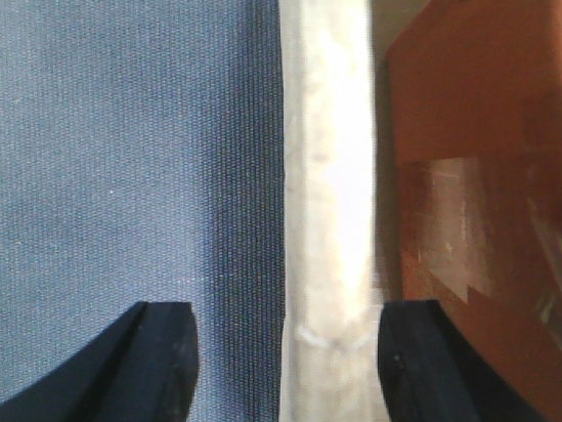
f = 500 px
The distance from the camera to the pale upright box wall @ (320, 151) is 85 millimetres.
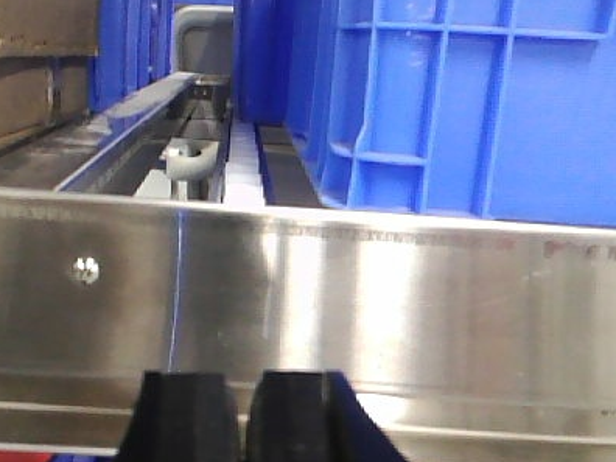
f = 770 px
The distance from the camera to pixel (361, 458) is 92 millimetres.
